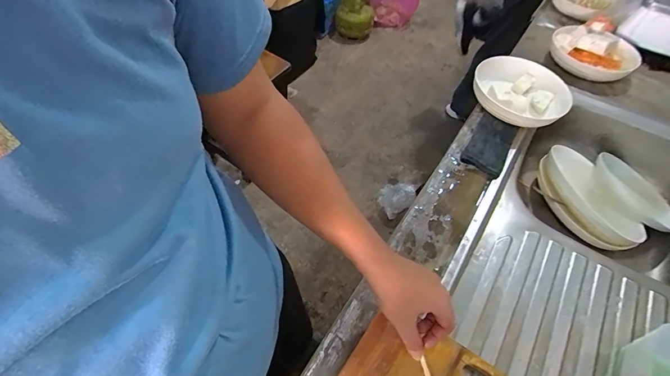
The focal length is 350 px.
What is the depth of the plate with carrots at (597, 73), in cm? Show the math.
Edge pixels: (550, 39), (641, 64)
Physical span: about 22.6 cm
Span in pixels = sqrt((641 - 550)^2 + (64 - 39)^2) = 94 px
Distance from the camera = focal length * physical span / span in pixels = 350 * 22.6 / 94 = 84.1 cm
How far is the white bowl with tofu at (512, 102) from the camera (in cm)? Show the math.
Edge pixels: (474, 75), (569, 110)
Physical span: about 21.2 cm
Span in pixels = sqrt((569 - 474)^2 + (110 - 75)^2) = 101 px
Distance from the camera = focal length * physical span / span in pixels = 350 * 21.2 / 101 = 73.5 cm
